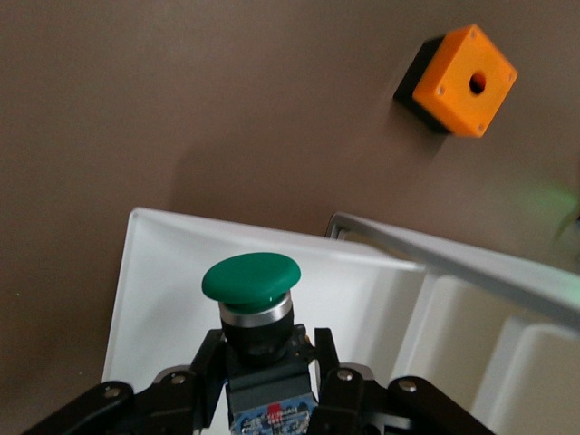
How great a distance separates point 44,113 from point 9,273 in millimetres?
135

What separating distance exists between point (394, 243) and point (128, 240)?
198 millimetres

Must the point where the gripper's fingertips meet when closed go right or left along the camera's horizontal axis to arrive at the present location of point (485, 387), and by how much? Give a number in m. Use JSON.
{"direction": "right", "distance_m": 0.123}

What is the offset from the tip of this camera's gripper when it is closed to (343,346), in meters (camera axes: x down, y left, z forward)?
(0.060, -0.058, 0.164)

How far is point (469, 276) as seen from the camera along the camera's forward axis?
0.700ft

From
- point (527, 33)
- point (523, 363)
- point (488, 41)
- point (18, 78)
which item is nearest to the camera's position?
point (523, 363)

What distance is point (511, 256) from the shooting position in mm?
503

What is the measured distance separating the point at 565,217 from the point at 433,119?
12.76 inches

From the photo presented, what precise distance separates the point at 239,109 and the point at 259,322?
24.1 cm

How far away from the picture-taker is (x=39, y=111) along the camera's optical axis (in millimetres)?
268

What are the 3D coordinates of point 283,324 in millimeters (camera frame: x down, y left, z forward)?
(40, 3, 131)

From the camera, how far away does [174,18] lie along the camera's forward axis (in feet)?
0.93

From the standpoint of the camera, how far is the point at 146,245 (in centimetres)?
24.4

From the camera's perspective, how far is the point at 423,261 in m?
0.25

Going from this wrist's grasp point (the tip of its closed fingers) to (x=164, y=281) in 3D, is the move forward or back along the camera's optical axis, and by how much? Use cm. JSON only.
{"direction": "forward", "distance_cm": 9.2}

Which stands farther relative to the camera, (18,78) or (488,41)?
(488,41)

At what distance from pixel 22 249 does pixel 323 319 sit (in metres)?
0.26

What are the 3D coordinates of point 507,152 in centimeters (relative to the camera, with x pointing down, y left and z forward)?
(-8.6, -27.9, 45.0)

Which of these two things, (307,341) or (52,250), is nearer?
(307,341)

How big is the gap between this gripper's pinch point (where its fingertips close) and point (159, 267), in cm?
12.5

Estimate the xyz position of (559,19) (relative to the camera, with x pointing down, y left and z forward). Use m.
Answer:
(-0.242, -0.325, 0.424)

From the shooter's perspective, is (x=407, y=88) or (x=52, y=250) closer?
(x=52, y=250)

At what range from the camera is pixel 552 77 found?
0.44 m

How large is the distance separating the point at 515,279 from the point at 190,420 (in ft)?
0.63

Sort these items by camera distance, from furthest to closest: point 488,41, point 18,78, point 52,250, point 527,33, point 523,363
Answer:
point 527,33, point 488,41, point 52,250, point 18,78, point 523,363

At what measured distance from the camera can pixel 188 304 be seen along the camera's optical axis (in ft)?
0.88

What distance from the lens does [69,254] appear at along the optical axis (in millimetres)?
301
